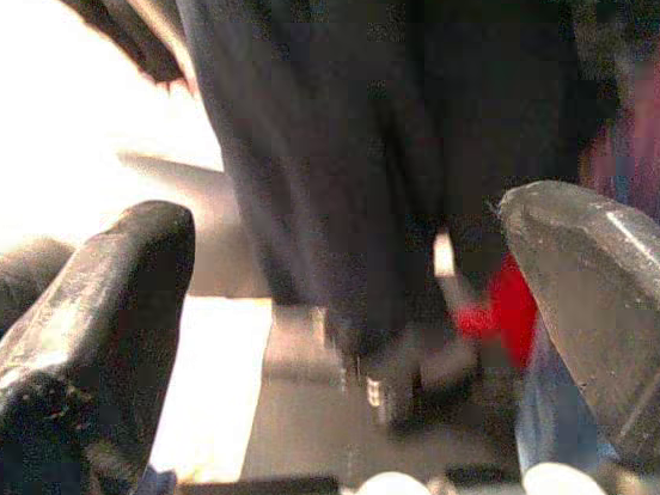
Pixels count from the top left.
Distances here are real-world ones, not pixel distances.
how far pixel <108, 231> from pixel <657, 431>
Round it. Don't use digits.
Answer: Eight centimetres
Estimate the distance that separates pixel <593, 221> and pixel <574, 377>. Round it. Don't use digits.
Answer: Three centimetres
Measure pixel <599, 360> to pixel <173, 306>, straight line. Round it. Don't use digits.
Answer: Seven centimetres
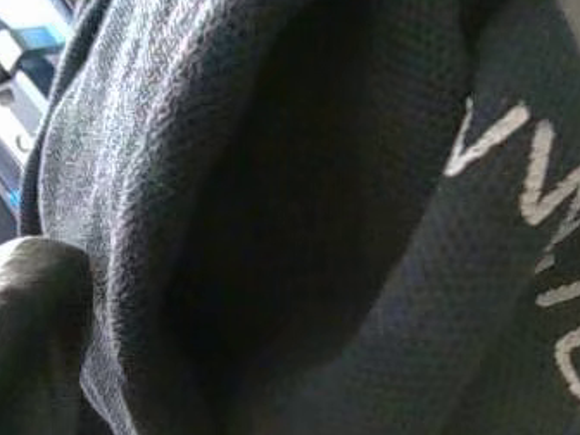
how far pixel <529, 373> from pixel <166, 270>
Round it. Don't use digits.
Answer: Four centimetres
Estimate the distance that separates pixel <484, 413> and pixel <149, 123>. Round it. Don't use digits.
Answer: Four centimetres
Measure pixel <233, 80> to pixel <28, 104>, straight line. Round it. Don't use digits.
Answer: Thirty-four centimetres
